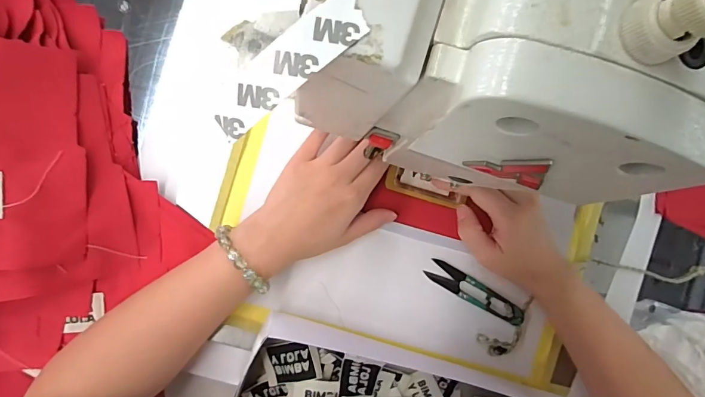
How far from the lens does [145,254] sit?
339 millimetres

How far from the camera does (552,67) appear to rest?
0.124 metres

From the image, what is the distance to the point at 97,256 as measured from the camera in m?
0.318

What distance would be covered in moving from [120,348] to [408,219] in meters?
0.258

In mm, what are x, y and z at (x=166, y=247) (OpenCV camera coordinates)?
(-165, 44, 345)

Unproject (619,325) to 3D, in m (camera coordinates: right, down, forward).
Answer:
(0.236, 0.113, 0.363)

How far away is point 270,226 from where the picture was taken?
0.313m

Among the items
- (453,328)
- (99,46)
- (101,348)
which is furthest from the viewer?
(453,328)

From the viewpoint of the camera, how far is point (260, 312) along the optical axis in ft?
1.165

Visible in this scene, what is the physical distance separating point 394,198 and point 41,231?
0.937ft

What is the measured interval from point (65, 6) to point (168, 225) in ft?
0.661

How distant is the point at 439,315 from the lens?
382mm

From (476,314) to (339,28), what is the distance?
0.333 meters

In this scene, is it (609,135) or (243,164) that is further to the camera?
(243,164)

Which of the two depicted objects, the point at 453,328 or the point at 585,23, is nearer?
the point at 585,23

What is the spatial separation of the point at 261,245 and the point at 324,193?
2.56 inches

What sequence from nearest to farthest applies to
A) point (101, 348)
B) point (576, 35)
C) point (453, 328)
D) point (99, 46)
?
point (576, 35)
point (101, 348)
point (99, 46)
point (453, 328)

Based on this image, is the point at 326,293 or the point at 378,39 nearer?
the point at 378,39

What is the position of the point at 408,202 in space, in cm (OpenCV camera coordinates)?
(5.2, 0.5, 37.5)

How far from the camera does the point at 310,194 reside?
1.063 feet

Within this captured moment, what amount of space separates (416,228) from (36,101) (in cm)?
32.7

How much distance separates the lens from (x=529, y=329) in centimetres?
39.9

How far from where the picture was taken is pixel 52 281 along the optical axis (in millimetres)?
302
